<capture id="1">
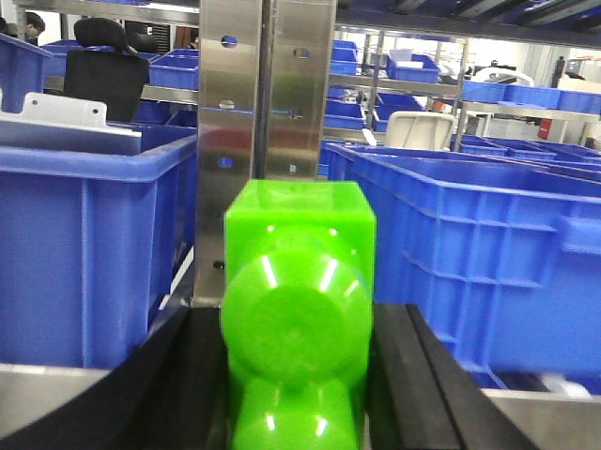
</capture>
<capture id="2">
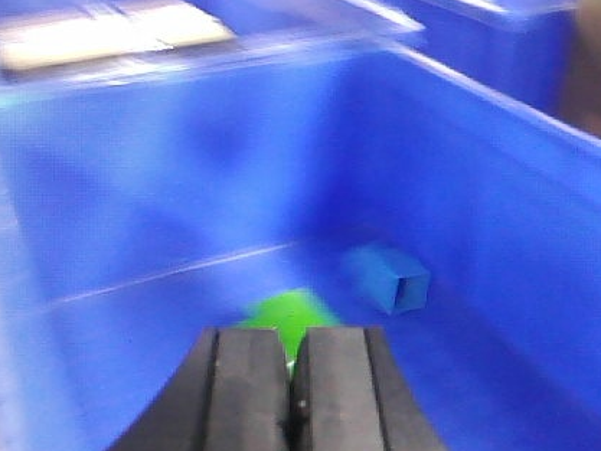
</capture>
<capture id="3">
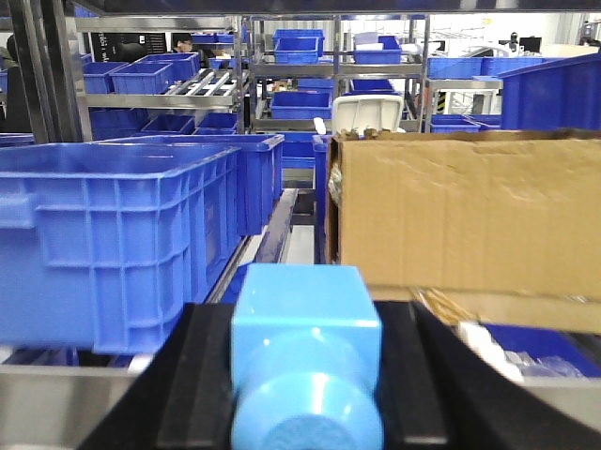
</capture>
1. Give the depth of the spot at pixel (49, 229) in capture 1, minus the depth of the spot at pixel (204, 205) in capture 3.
-233 millimetres
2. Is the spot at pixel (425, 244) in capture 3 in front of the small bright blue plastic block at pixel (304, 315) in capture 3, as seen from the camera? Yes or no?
no
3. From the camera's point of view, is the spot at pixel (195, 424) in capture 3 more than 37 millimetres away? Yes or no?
yes
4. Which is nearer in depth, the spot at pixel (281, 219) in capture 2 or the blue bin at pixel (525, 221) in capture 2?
the blue bin at pixel (525, 221) in capture 2
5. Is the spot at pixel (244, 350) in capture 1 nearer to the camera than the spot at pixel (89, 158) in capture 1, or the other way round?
the spot at pixel (244, 350) in capture 1
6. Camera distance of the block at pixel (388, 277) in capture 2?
approximately 514 millimetres
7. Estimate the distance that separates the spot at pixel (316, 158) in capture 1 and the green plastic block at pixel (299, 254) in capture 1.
approximately 334 millimetres
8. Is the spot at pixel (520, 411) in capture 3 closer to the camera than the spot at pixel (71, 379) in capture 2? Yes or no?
yes
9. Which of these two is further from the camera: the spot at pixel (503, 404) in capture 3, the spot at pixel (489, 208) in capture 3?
the spot at pixel (489, 208) in capture 3
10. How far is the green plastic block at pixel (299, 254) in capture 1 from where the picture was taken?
approximately 89 millimetres
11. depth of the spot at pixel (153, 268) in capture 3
approximately 406 millimetres
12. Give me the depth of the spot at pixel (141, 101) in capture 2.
approximately 467 millimetres
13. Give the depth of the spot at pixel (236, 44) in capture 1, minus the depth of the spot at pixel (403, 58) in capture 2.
-167 millimetres
